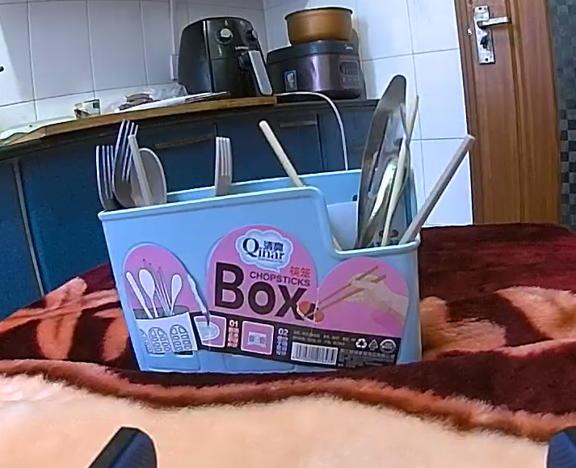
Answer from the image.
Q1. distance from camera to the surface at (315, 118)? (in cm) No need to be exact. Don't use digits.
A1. One hundred thirty-five centimetres.

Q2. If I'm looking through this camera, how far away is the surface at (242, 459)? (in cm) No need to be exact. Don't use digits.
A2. Twenty centimetres.

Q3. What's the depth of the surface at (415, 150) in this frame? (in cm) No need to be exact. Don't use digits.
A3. One hundred sixty-four centimetres.

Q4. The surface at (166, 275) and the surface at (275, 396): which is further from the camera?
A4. The surface at (166, 275).

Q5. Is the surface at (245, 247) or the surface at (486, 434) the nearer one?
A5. The surface at (486, 434).

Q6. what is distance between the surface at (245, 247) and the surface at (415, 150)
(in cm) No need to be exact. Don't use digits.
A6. One hundred forty-seven centimetres.

